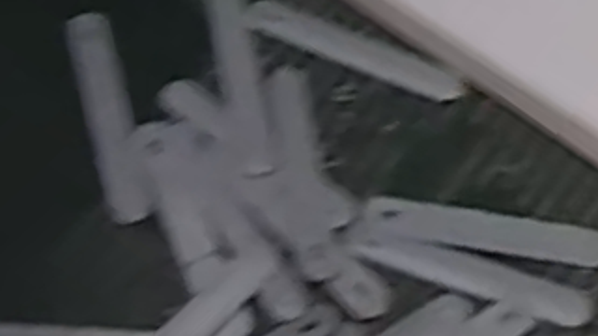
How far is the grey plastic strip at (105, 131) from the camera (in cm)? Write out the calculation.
Endpoints: (84, 14), (134, 221)
Real size ~ 8.8 cm
Size in the image = sqrt((134 - 84)**2 + (221 - 14)**2) = 213 px
Focal length ~ 1050 px
Distance = focal length * real size / size in the image = 1050 * 8.8 / 213 = 43.4 cm
